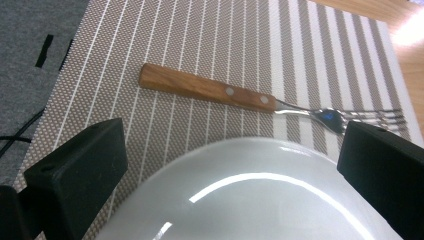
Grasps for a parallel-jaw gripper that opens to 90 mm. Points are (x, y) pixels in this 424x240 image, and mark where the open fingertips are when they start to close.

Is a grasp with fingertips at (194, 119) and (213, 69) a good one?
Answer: Yes

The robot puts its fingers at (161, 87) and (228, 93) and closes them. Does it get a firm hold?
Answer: No

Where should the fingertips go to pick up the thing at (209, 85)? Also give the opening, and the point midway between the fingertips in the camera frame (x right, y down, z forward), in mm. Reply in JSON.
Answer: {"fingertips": [[207, 116], [212, 74]], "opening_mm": 35, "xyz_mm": [-1, -18, 158]}

